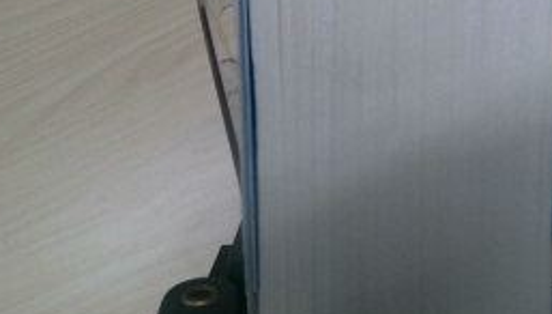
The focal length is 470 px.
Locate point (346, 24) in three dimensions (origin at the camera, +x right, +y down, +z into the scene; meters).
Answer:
(0.010, -0.017, 0.062)

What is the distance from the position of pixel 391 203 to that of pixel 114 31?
1.012 ft

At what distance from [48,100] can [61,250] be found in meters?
0.10

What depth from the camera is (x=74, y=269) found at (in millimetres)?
309

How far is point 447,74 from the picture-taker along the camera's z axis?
6.1 cm

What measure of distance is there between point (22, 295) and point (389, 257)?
1.027 feet

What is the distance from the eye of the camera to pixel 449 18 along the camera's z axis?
6.1cm

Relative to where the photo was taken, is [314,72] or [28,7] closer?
[314,72]

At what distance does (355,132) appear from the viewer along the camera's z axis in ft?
0.21

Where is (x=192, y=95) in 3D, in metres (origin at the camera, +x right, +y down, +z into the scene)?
(-0.055, -0.040, 0.322)

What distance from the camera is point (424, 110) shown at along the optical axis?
2.43 inches

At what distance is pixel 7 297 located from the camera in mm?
309

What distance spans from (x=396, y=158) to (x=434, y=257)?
15 millimetres

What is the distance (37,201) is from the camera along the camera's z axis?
1.038ft

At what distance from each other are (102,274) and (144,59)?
14.5 cm

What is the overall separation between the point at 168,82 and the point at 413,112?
0.921 feet

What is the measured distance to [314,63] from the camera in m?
0.06

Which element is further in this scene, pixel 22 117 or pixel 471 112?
pixel 22 117

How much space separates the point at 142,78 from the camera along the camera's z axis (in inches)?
12.81

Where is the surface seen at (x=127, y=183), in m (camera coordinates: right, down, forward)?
(-0.096, 0.018, 0.316)

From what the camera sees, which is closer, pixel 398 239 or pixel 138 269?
pixel 398 239
